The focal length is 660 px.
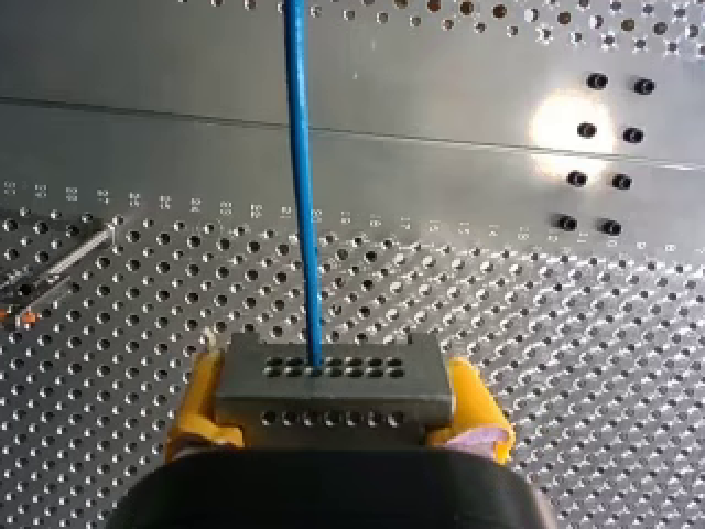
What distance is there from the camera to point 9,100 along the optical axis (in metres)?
0.414

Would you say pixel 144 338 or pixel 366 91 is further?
pixel 144 338

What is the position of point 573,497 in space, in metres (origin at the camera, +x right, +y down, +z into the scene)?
(0.169, 0.178, 0.511)

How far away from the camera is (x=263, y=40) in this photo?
0.409 metres

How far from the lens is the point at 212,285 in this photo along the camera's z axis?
45.1 cm

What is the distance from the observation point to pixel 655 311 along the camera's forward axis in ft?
1.554

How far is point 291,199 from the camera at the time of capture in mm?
437

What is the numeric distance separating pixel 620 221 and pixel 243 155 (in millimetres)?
253

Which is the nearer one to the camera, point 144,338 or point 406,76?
point 406,76

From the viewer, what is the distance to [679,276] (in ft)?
1.528

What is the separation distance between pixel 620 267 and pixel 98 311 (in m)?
0.359

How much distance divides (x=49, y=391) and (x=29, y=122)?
189 millimetres

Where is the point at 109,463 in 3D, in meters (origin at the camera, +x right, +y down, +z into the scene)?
(-0.181, 0.148, 0.484)

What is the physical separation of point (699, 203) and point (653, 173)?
39 millimetres

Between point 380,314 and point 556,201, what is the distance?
0.455ft

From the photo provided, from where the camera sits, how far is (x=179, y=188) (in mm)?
431

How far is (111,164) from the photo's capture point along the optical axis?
0.425 metres

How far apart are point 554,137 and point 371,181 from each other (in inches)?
4.72

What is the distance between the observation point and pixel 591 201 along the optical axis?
44.8 cm

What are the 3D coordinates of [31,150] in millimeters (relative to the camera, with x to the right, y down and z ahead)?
(-205, -72, 419)

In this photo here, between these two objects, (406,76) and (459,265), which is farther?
(459,265)
